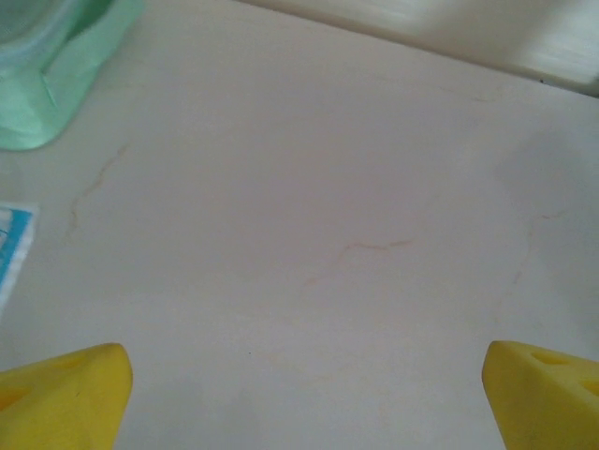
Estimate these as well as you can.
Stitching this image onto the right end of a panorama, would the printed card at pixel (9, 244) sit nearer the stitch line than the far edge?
Yes
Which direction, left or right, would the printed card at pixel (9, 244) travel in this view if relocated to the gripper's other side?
Right
